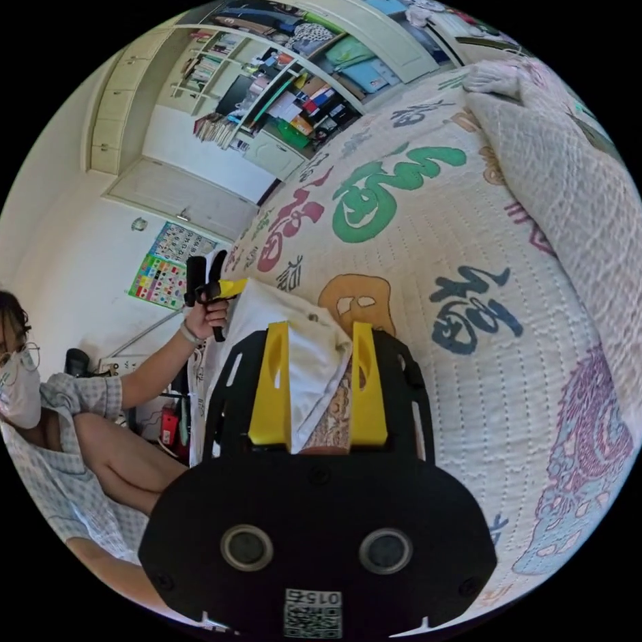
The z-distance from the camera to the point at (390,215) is 0.15 metres.
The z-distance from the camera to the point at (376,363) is 0.08 metres.
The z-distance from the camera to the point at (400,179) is 0.14 metres.
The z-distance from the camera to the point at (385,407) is 0.07 metres.
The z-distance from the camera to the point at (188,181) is 1.59 metres.
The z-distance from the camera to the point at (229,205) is 1.97 metres.
